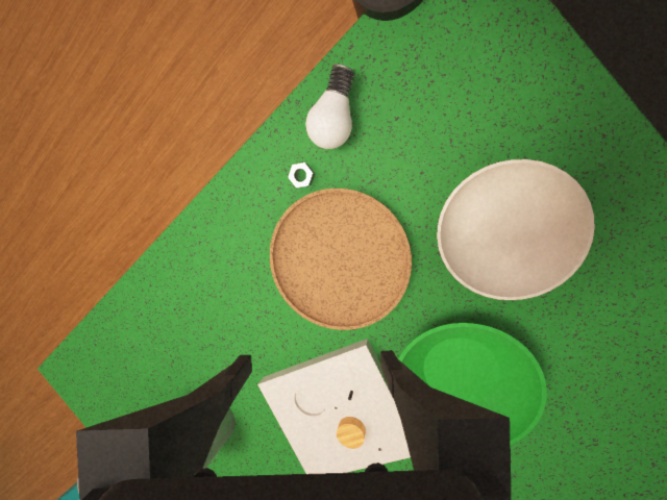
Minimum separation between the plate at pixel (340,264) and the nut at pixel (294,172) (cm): 1.0
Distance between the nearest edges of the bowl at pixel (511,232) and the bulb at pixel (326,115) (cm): 12.3
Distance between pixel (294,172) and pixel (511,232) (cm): 25.0
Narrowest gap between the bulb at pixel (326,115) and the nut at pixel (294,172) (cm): 2.7
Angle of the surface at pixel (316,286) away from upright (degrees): 90
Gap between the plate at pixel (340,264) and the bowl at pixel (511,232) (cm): 3.4
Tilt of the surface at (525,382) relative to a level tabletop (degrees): 50
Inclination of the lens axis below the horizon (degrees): 72
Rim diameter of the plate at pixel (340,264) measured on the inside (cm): 16.5
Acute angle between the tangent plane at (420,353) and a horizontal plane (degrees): 44
